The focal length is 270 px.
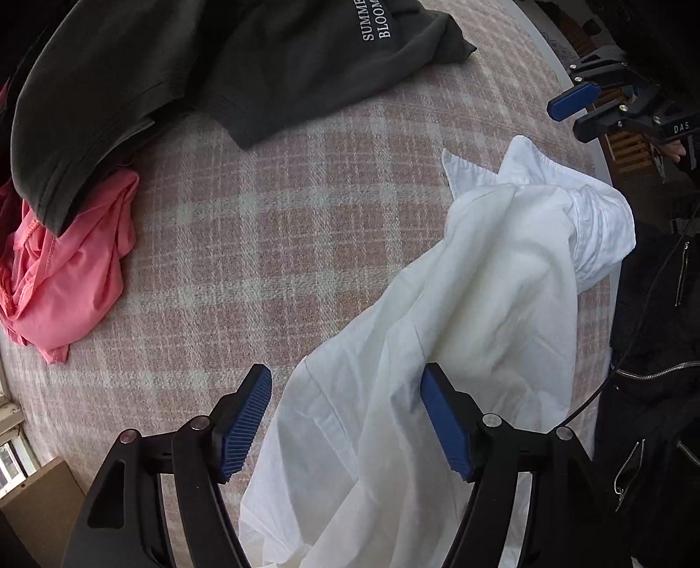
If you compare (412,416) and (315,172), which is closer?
(412,416)

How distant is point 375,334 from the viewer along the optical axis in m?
0.14

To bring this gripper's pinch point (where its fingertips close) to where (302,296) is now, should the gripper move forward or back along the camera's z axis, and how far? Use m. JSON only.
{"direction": "forward", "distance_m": 0.029}

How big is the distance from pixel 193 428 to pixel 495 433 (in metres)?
0.09

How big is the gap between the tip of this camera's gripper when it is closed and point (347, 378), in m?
0.008

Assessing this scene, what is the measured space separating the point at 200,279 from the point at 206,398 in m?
0.08

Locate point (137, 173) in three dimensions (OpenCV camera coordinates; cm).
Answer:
(-15.3, -8.8, 13.5)

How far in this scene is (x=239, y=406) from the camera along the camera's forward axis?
0.08m

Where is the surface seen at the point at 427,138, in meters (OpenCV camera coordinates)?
(0.057, -0.114, 0.166)

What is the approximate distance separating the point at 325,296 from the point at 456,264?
78 mm

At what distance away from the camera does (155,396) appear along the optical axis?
0.15 metres

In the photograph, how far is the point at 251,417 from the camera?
0.08 meters

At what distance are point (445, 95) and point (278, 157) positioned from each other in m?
0.15

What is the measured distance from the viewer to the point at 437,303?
12.1 cm

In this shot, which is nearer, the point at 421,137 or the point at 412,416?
the point at 412,416

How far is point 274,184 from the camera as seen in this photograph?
0.15m

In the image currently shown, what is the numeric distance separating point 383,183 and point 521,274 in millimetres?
104

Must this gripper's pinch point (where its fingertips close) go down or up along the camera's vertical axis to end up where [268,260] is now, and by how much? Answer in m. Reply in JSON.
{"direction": "up", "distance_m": 0.056}

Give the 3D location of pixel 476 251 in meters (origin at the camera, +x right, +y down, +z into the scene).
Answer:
(0.067, -0.023, 0.129)

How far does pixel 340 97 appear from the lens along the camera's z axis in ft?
0.48

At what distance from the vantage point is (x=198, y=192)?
0.480 feet

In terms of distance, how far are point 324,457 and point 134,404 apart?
6.02 inches

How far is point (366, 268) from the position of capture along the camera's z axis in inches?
6.46

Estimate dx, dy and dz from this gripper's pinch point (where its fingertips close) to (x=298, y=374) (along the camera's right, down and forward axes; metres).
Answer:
(-0.026, 0.006, 0.003)
